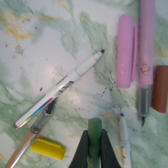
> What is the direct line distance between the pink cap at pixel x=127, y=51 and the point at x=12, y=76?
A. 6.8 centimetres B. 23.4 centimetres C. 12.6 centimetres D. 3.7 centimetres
C.
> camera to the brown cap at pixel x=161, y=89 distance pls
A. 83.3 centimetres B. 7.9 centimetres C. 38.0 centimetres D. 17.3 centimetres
B.
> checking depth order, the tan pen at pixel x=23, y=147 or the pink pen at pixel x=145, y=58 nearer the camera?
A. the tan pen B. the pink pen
B.
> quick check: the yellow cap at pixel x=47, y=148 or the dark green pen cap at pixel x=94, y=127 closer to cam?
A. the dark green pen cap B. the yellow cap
A.
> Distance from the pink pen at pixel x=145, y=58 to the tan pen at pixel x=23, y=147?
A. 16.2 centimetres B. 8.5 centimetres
A.
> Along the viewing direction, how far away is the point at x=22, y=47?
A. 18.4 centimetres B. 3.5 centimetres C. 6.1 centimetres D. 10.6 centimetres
D.
